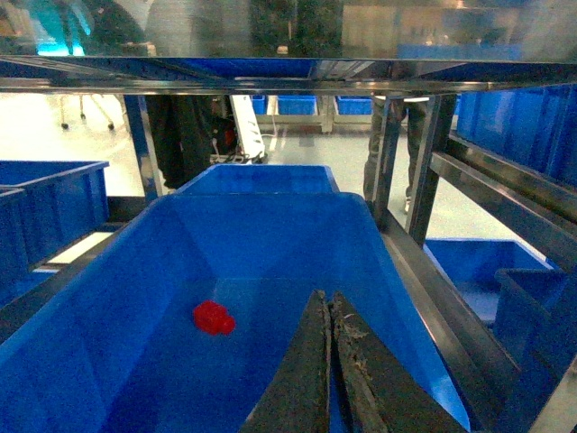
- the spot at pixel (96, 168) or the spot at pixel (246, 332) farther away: The spot at pixel (96, 168).
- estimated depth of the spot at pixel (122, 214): 109 cm.
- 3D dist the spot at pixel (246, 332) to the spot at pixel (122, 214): 74 cm.
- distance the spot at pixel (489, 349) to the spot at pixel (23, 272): 86 cm.
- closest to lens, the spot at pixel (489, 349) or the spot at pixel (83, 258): The spot at pixel (489, 349).
